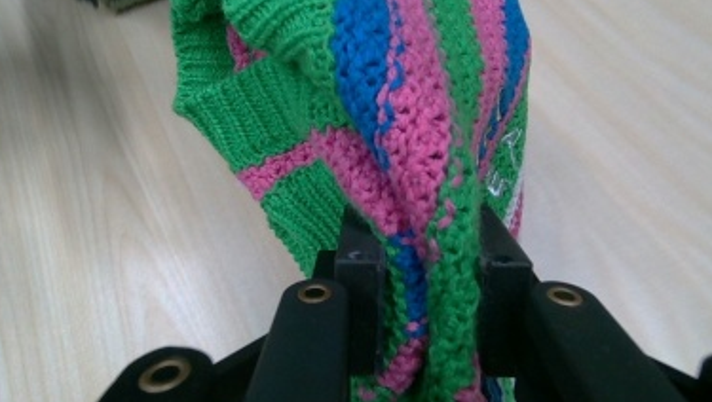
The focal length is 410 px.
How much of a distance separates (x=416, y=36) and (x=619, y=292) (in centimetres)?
15.6

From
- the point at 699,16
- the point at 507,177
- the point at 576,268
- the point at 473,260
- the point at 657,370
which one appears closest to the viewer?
the point at 657,370

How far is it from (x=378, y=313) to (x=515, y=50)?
66 mm

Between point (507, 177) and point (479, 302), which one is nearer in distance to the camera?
point (479, 302)

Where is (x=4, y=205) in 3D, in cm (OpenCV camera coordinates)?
(-18.6, 0.2, 22.5)

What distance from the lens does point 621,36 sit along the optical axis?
23.2 centimetres

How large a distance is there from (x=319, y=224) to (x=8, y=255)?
197 mm

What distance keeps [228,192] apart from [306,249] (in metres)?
0.118

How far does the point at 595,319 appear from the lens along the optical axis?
6.2cm

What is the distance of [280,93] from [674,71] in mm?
232

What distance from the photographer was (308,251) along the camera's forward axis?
0.363 feet

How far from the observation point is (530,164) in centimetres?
20.3

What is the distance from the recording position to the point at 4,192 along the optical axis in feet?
0.753

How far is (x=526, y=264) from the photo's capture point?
0.071 m

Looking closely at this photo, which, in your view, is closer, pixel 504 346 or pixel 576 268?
pixel 504 346

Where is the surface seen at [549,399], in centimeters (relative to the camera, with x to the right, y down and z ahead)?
(2.9, 2.9, 6.0)

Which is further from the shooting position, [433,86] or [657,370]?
[433,86]

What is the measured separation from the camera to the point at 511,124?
0.349 ft

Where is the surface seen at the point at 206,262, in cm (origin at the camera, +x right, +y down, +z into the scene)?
(-7.1, 2.9, 19.9)

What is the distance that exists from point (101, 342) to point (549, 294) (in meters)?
0.194

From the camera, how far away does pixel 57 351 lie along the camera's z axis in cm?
18.8

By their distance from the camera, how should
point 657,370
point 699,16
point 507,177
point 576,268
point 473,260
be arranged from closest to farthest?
point 657,370 < point 473,260 < point 507,177 < point 576,268 < point 699,16

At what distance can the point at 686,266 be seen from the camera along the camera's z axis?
0.173m
